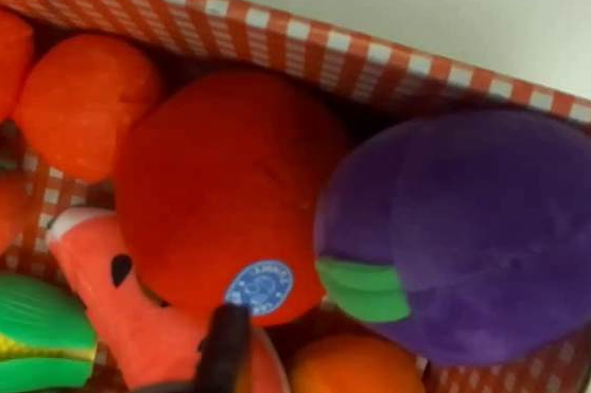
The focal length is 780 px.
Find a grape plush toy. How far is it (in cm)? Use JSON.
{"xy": [489, 235], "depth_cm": 17.8}
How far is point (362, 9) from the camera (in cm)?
28.7
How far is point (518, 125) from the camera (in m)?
0.19
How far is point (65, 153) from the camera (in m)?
0.26
